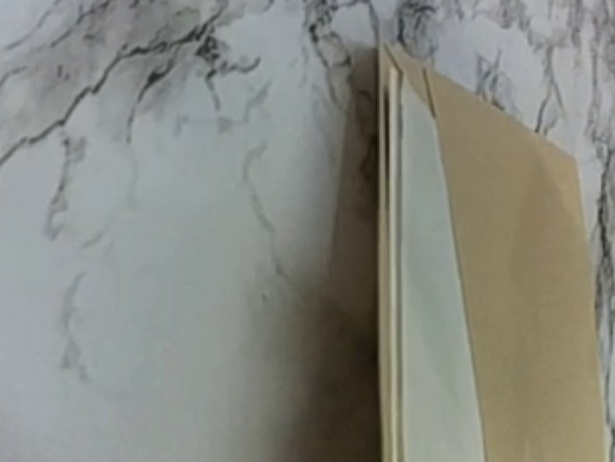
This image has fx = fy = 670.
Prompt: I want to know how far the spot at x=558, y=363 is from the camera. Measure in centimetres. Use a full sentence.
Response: In this image, the depth of the spot at x=558, y=363 is roughly 18.0 centimetres.

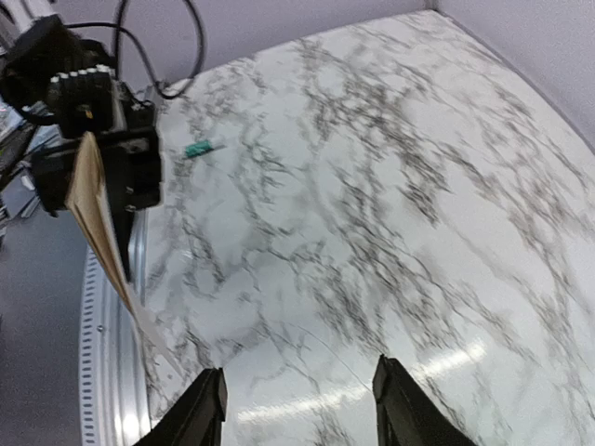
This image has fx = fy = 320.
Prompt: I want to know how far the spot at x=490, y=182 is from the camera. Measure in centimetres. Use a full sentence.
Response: In this image, the depth of the spot at x=490, y=182 is roughly 36.1 centimetres.

